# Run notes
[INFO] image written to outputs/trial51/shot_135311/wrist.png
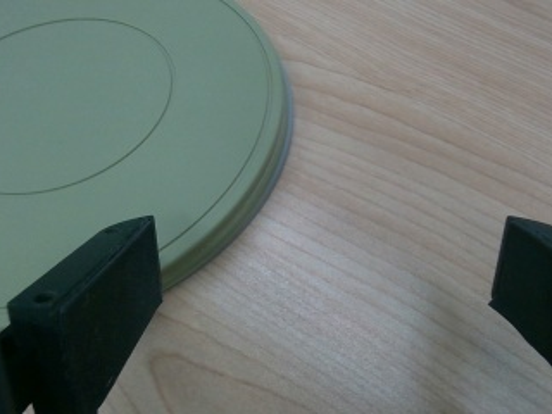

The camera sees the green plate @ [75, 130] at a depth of thirteen centimetres.
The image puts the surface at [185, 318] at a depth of eleven centimetres.
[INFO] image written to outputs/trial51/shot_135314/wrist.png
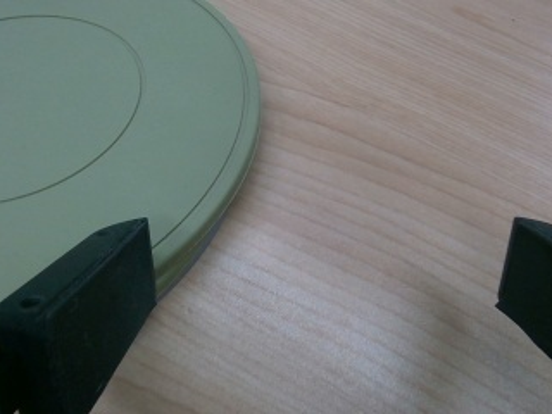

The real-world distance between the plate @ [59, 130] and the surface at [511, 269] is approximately twelve centimetres.
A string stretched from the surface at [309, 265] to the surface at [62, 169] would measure seven centimetres.
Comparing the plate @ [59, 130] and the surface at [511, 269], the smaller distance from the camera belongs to the surface at [511, 269].
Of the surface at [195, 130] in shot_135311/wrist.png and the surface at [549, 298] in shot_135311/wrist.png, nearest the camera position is the surface at [549, 298] in shot_135311/wrist.png.
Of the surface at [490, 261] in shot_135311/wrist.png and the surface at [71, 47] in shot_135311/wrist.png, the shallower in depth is the surface at [490, 261] in shot_135311/wrist.png.
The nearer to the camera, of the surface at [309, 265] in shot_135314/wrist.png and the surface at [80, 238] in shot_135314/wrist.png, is the surface at [80, 238] in shot_135314/wrist.png.
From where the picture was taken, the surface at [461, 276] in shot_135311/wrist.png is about twelve centimetres away.
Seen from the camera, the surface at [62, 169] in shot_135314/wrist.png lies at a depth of ten centimetres.
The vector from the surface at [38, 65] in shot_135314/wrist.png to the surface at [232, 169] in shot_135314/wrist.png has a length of eight centimetres.
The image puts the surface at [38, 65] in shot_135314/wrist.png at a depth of thirteen centimetres.
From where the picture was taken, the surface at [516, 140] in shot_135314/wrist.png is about fourteen centimetres away.
